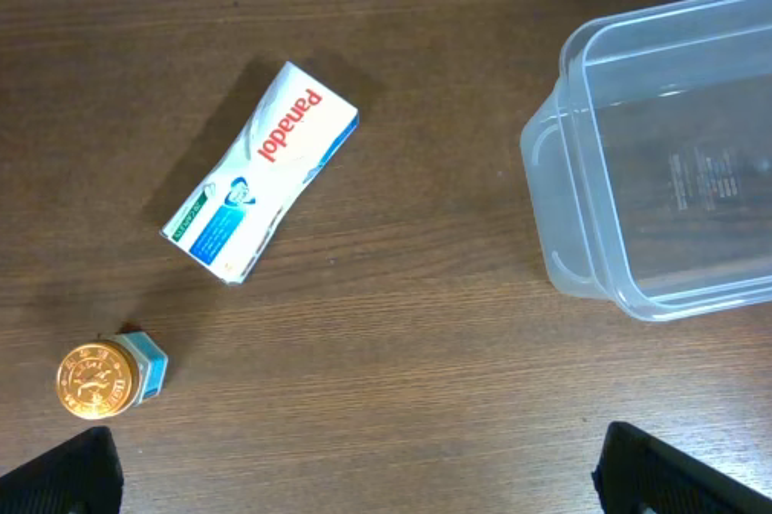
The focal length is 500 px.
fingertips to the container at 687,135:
321 mm
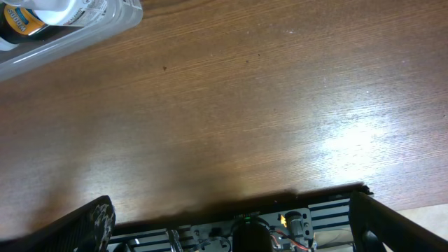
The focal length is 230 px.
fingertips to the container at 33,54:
294 mm
